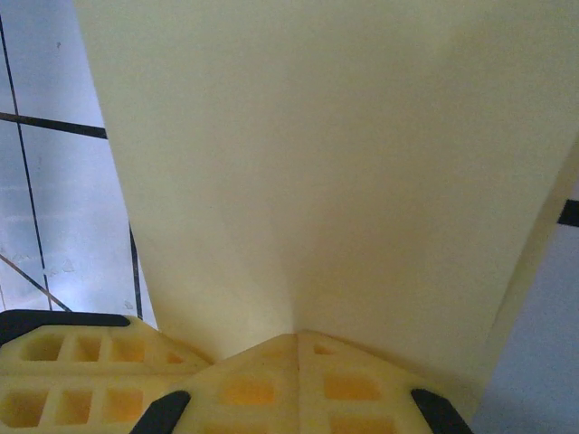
The distance from the camera to the surface at column 280, row 80 comes out to 3 inches.
Seen from the camera, the surface at column 469, row 358 lies at a depth of 3 inches.
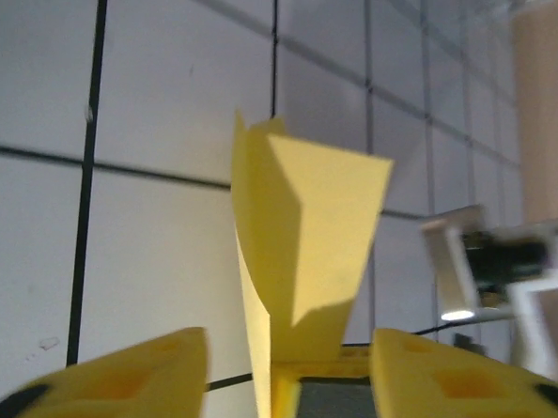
The distance from the camera to the surface at column 79, row 293 comes out to 6 inches.
Seen from the camera, the surface at column 65, row 348 lies at a depth of 6 inches.
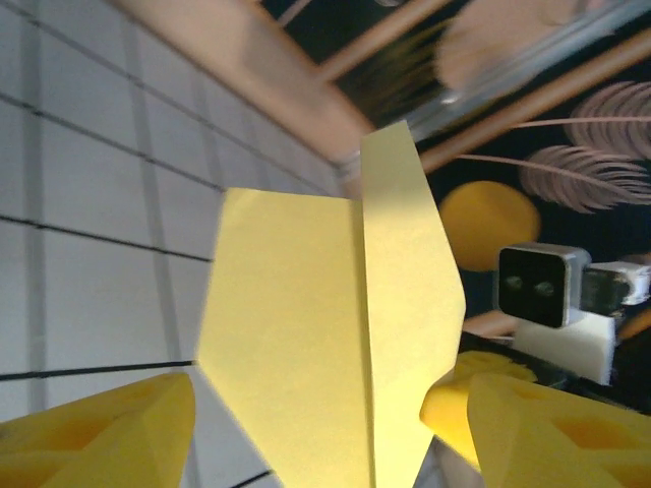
The distance from the camera to the surface at column 150, row 61 comes out to 18 inches.
Seen from the camera, the surface at column 124, row 153 lies at a depth of 14 inches.
